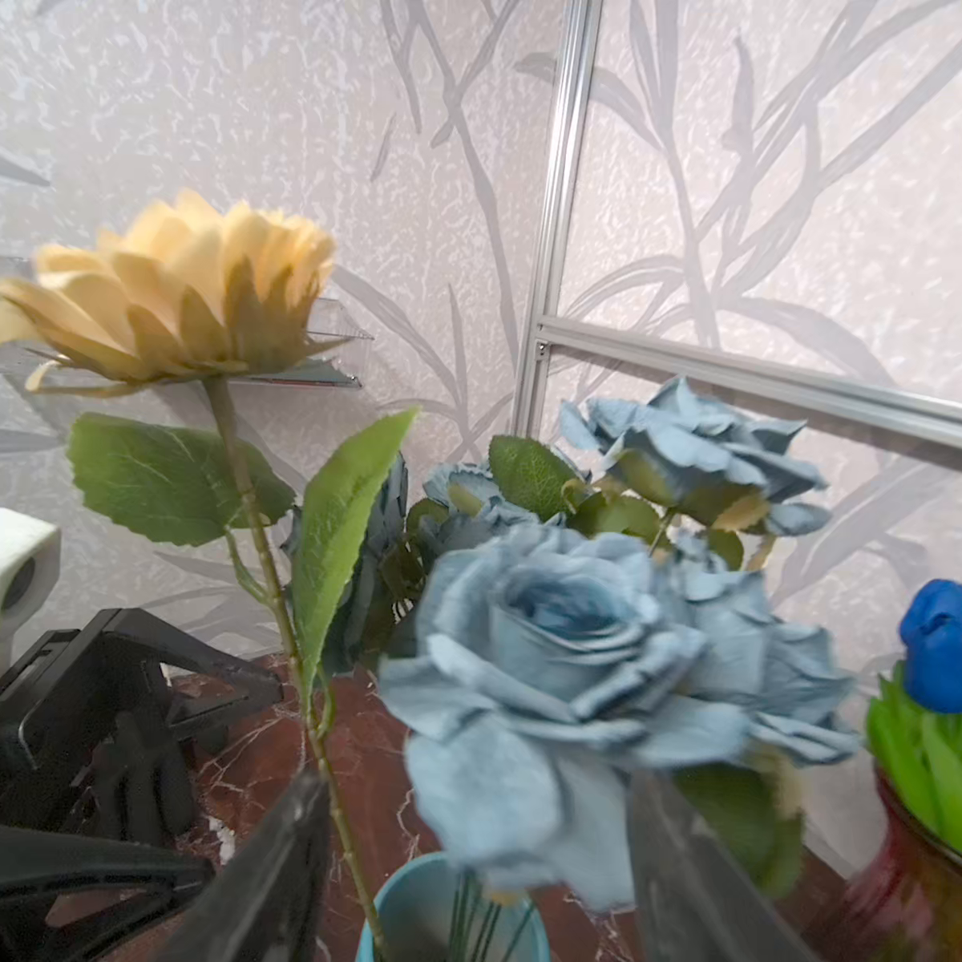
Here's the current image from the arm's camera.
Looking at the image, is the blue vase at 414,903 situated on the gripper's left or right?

left

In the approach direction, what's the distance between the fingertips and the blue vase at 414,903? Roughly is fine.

7cm more.

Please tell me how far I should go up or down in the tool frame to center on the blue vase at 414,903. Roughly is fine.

It's 16cm down in the gripper's frame.

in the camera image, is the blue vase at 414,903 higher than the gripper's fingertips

No.

